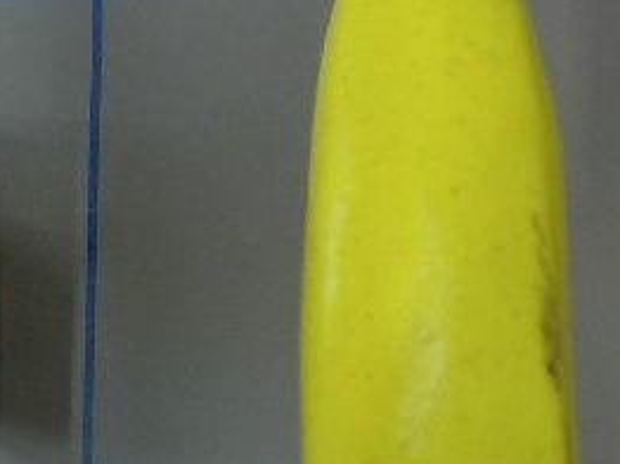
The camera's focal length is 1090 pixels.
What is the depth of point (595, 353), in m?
0.461
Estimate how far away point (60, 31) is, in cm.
69.6
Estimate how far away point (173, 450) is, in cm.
64.2
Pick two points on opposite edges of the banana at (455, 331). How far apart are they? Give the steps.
True span ~ 3.4 cm
Edges: (302, 336), (570, 329)
Span in pixels = sqrt((570 - 302)**2 + (336 - 329)**2) = 268 px
